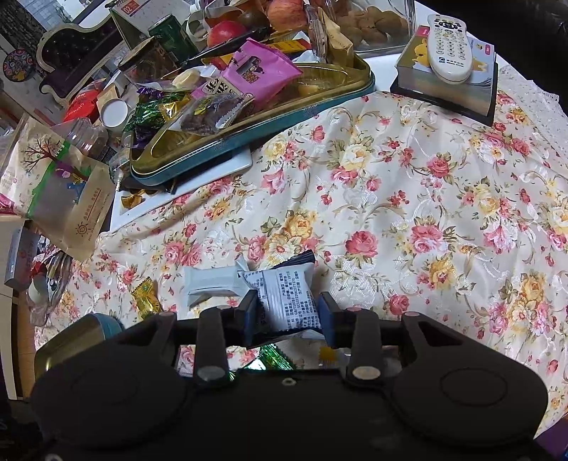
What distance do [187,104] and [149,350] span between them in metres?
0.279

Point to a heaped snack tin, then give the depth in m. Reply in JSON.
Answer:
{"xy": [249, 135], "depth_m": 0.253}

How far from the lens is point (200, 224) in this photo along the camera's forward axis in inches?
10.90

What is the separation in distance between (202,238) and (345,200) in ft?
0.490

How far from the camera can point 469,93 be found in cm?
20.2

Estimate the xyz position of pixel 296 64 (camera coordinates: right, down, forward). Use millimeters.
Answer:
(6, -187, 250)

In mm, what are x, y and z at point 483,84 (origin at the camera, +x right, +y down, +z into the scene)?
(194, -150, 181)

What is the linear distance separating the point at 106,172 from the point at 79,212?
0.259 ft

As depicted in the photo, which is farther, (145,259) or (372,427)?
(145,259)

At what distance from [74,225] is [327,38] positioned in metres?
0.419

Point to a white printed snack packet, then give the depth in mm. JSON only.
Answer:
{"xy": [284, 294], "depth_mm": 142}

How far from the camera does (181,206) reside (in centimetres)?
27.3

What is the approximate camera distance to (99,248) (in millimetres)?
281

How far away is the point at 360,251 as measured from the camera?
210 millimetres

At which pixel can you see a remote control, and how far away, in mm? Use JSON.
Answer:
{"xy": [449, 46], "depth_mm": 186}

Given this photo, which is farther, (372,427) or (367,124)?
(367,124)

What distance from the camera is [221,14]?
413mm

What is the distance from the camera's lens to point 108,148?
0.350 meters

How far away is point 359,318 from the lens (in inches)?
3.53

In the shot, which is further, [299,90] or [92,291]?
[92,291]
